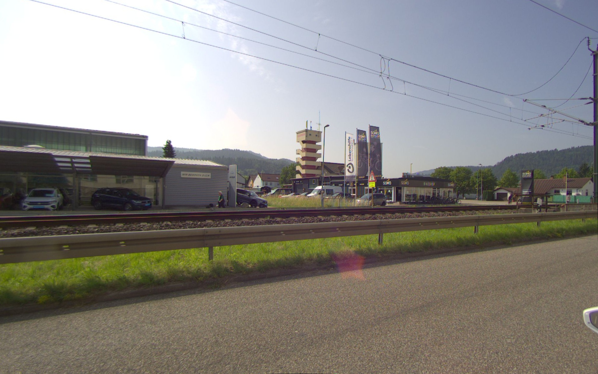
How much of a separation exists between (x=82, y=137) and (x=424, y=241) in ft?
130

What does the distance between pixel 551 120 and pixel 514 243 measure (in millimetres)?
21247

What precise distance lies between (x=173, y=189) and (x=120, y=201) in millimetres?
5816

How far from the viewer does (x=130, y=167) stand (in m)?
24.5

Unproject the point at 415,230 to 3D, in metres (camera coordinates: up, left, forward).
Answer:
(-1.21, -3.52, 9.48)

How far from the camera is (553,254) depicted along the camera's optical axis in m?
7.18

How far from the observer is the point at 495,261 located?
6.40 meters

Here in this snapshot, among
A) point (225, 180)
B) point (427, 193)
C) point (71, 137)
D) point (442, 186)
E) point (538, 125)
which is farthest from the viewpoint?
point (442, 186)

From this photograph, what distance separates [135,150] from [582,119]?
1697 inches

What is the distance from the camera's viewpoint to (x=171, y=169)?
28.0 m

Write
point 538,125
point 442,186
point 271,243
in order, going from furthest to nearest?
point 442,186 → point 538,125 → point 271,243

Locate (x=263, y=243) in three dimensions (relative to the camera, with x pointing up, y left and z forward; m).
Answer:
(-1.11, 0.80, 6.52)

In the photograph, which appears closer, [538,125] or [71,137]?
[538,125]

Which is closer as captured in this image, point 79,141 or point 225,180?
point 225,180

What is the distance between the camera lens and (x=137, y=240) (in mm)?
4637

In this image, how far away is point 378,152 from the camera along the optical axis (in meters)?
35.3

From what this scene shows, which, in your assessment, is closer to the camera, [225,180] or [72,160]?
[72,160]

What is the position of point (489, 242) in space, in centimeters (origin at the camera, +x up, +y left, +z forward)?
(-141, -519, 849)

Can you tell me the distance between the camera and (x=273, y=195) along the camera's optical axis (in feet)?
180

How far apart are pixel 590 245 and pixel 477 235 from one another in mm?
3224

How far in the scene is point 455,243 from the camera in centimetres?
782

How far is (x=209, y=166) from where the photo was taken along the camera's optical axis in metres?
29.8

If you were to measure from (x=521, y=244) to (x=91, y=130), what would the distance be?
4109cm
